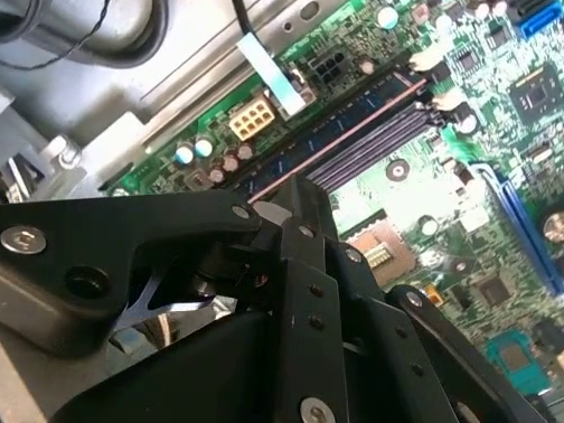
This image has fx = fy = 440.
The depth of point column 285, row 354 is 7.0 centimeters.
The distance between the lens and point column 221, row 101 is 20.5 centimeters.
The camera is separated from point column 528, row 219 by 22.7 centimeters.
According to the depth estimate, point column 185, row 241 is 9.8 centimeters from the camera.
